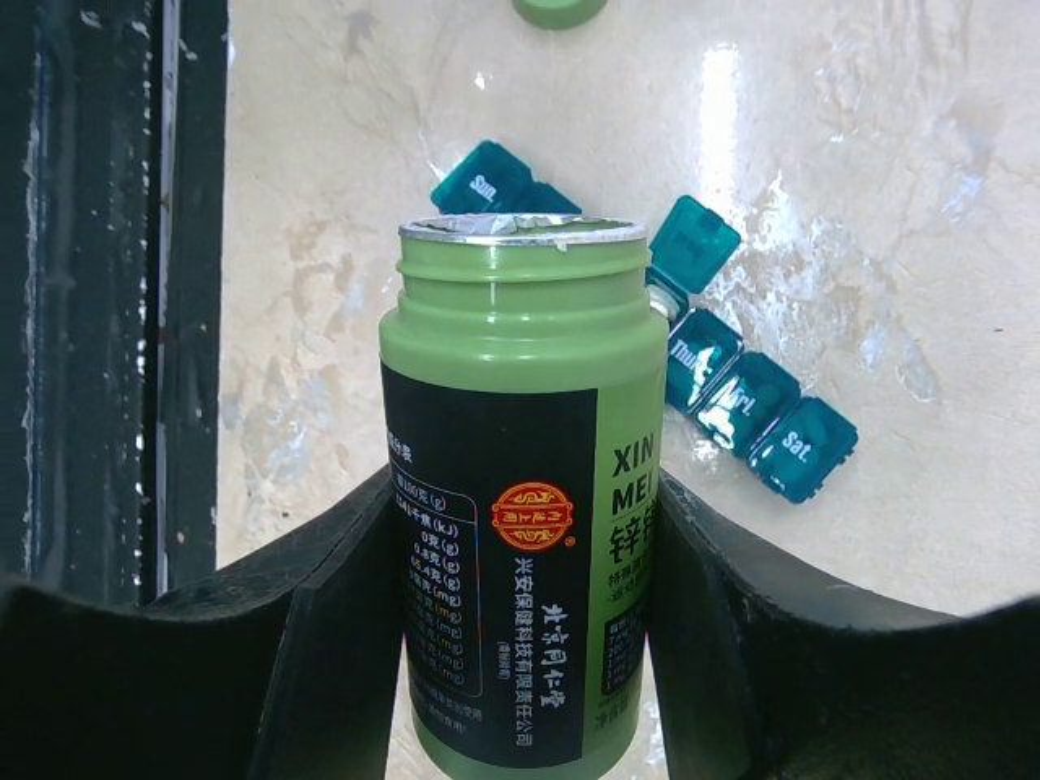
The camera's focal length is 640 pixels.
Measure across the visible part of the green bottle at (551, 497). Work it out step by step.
Actual size ≈ 4.4 cm
Edge pixels: (395, 497), (655, 497)
Size in pixels = 655 - 395 = 260 px
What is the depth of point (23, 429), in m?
0.331
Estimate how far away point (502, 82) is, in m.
0.298
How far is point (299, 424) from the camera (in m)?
0.315
